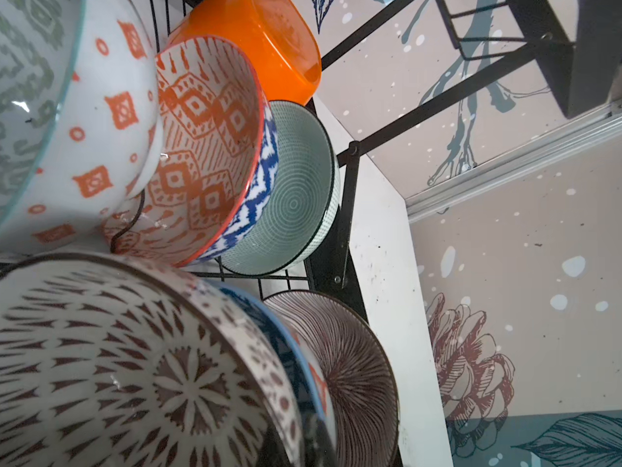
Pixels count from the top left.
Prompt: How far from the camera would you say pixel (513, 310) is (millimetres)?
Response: 587mm

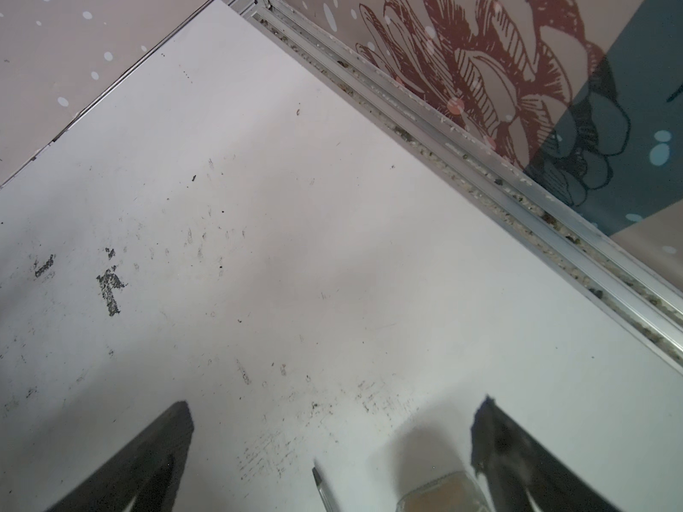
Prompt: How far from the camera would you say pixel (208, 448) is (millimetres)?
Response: 216mm

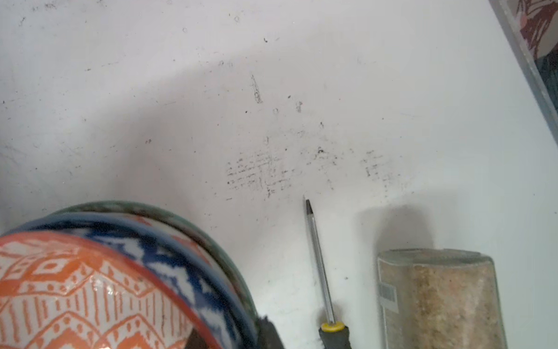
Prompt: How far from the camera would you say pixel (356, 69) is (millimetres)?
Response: 250mm

